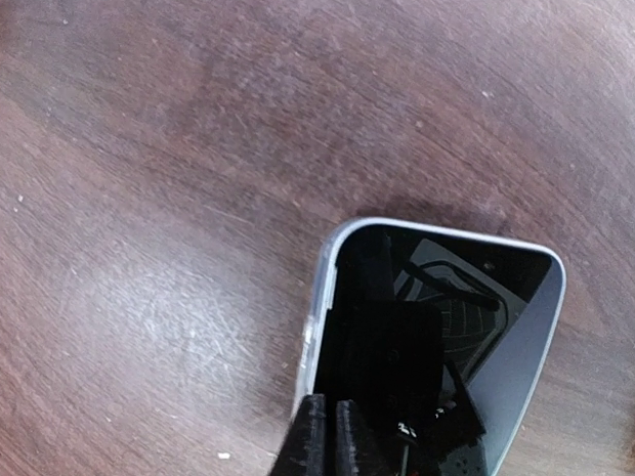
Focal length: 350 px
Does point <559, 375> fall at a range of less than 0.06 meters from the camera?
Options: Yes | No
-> No
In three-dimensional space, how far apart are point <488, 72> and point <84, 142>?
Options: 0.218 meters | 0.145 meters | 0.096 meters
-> 0.145 meters
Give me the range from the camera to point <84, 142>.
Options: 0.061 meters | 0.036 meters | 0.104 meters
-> 0.104 meters
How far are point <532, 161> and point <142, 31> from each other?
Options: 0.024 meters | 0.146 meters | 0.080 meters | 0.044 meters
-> 0.146 meters
